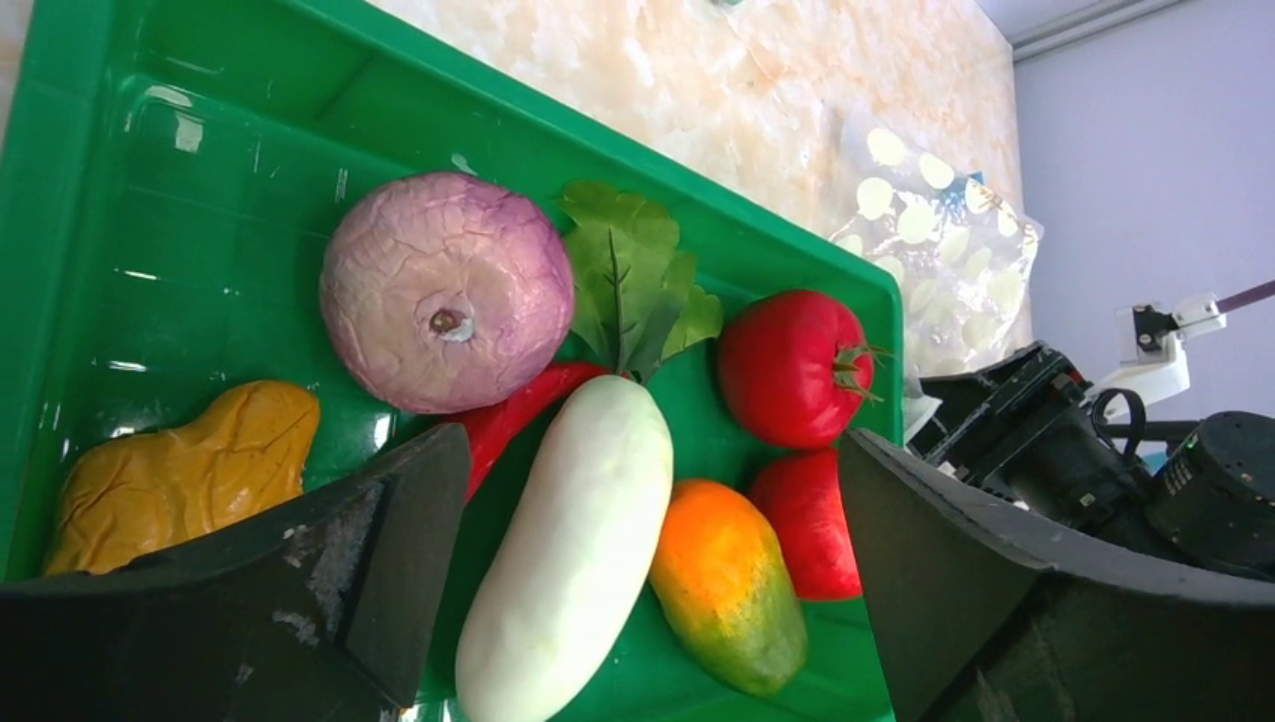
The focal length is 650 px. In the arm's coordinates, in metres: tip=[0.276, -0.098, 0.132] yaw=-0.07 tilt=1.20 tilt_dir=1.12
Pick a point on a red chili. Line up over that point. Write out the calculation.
Red chili: at (493, 421)
Where the gripper would land: (424, 456)
Offset right in the image ~ 0.012 m
Offset up in the image ~ 0.012 m
Image right, in the arm's axes = (cos(yaw), sin(yaw)) = (cos(-0.07), sin(-0.07)) = (0.998, -0.070)
Image up, in the arm's axes = (-sin(yaw), cos(yaw)) = (0.070, 0.998)
Move = offset right * image right + offset up * image up = 0.012 * (0.998, -0.070) + 0.012 * (0.070, 0.998) = (0.013, 0.011) m
Target = tip + move = (0.276, -0.098) + (0.013, 0.011) = (0.289, -0.087) m
Length of the move = sqrt(0.013**2 + 0.011**2) = 0.017 m
Lined up already (within 0.02 m)? 0.017 < 0.02, so yes
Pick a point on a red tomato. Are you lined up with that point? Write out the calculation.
Red tomato: at (794, 354)
Where the gripper would land: (424, 456)
Offset right in the image ~ 0.145 m
Offset up in the image ~ 0.048 m
Image right, in the arm's axes = (cos(yaw), sin(yaw)) = (cos(-0.07), sin(-0.07)) = (0.998, -0.070)
Image up, in the arm's axes = (-sin(yaw), cos(yaw)) = (0.070, 0.998)
Move = offset right * image right + offset up * image up = 0.145 * (0.998, -0.070) + 0.048 * (0.070, 0.998) = (0.148, 0.038) m
Target = tip + move = (0.276, -0.098) + (0.148, 0.038) = (0.424, -0.060) m
Length of the move = sqrt(0.148**2 + 0.038**2) = 0.153 m
Lined up (within 0.02 m)? 0.153 >= 0.02, so no
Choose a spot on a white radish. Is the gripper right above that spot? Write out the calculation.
White radish: at (560, 587)
Where the gripper would land: (424, 456)
Offset right in the image ~ 0.026 m
Offset up in the image ~ -0.042 m
Image right, in the arm's axes = (cos(yaw), sin(yaw)) = (cos(-0.07), sin(-0.07)) = (0.998, -0.070)
Image up, in the arm's axes = (-sin(yaw), cos(yaw)) = (0.070, 0.998)
Move = offset right * image right + offset up * image up = 0.026 * (0.998, -0.070) + (-0.042) * (0.070, 0.998) = (0.023, -0.044) m
Target = tip + move = (0.276, -0.098) + (0.023, -0.044) = (0.299, -0.142) m
Length of the move = sqrt(0.023**2 + (-0.044)**2) = 0.050 m
Lined up (within 0.02 m)? 0.050 >= 0.02, so no
